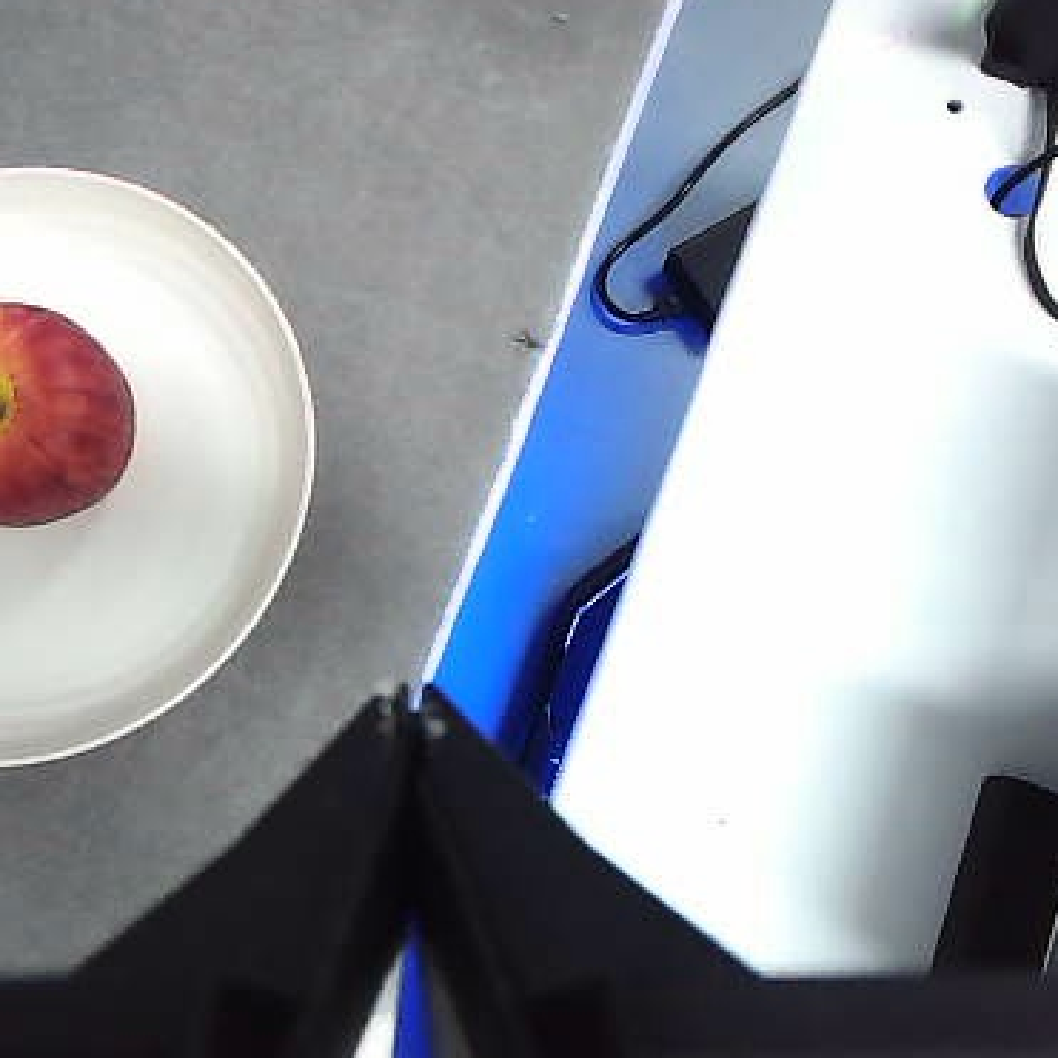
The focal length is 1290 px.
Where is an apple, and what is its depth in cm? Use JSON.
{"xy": [9, 409], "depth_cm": 38.3}
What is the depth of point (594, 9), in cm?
47.9
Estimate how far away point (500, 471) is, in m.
0.44
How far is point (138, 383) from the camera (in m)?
0.45
